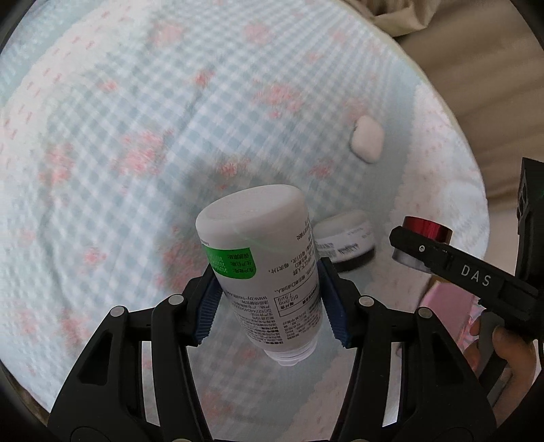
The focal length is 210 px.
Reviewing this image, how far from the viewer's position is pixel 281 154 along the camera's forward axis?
0.613 feet

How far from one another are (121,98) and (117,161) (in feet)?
0.212

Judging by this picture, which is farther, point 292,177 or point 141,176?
point 292,177

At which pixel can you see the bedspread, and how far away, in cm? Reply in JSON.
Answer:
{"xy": [136, 136], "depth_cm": 14.1}

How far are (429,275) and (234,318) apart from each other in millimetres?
324

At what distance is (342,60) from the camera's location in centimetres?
23.5

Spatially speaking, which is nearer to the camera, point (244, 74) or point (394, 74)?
point (244, 74)

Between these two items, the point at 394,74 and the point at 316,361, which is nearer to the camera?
the point at 316,361

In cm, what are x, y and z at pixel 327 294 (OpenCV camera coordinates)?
(2.6, 4.0, 9.0)

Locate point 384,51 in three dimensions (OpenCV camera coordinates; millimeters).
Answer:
(231, -324, 288)

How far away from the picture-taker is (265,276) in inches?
3.02

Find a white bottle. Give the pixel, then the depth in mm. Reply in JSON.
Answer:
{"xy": [264, 265], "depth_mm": 75}

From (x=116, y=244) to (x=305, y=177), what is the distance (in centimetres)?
17.7

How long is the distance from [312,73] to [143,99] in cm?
19.1

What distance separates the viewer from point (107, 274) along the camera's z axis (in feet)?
0.405

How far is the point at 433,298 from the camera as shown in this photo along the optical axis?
0.825 ft

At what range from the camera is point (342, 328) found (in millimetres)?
67

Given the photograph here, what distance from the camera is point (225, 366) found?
15.0 centimetres

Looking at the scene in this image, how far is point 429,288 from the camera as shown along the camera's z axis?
267 mm
